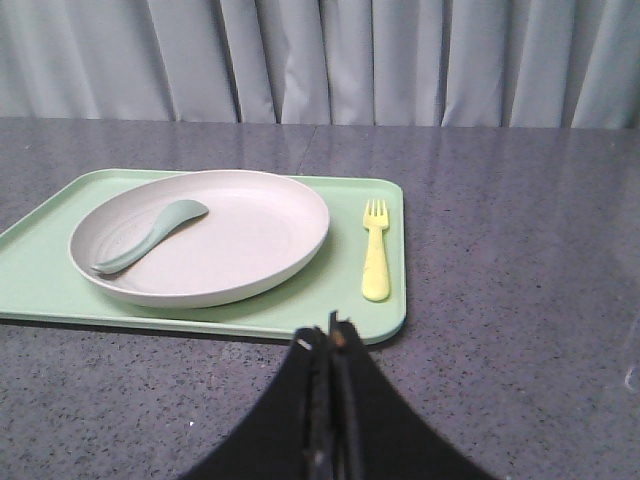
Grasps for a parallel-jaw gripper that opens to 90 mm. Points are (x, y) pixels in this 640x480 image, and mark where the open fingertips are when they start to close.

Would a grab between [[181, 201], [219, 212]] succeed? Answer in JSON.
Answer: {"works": false, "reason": "slips"}

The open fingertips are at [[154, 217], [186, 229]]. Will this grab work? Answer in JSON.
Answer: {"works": true}

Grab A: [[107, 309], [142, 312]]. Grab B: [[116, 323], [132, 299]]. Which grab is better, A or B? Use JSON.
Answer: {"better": "B", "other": "too_narrow"}

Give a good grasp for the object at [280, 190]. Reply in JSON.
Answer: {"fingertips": [[63, 261], [131, 250]]}

